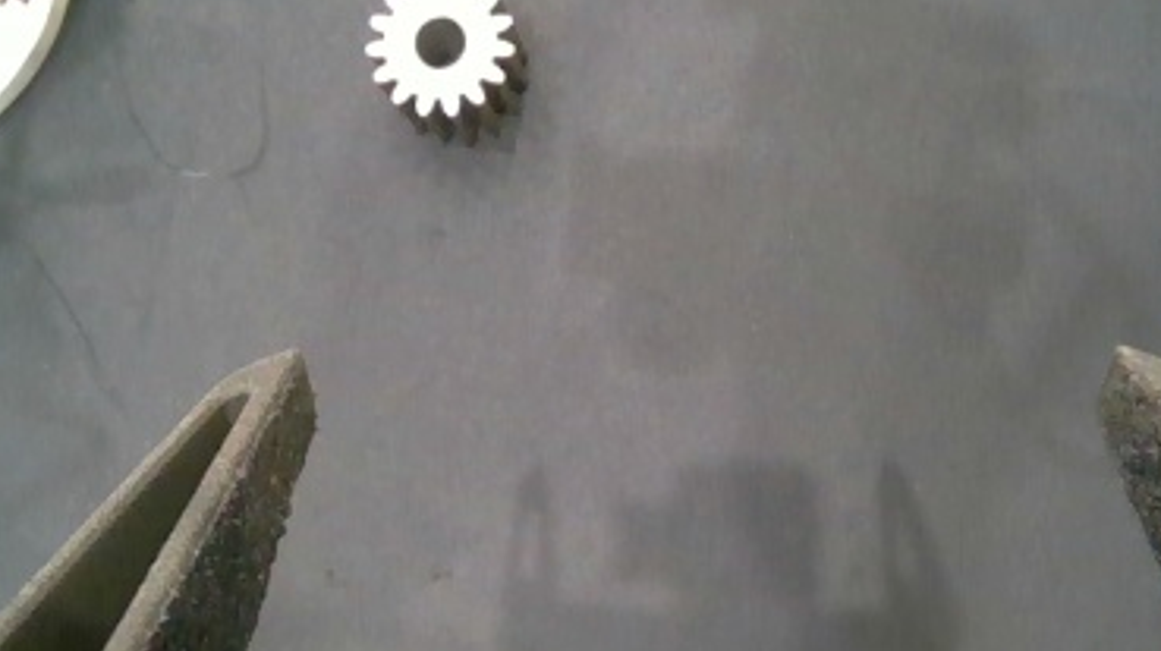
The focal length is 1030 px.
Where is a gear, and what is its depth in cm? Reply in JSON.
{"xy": [448, 51], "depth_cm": 29.6}
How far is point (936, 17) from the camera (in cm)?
29.9
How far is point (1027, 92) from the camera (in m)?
0.296
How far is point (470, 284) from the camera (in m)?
0.308
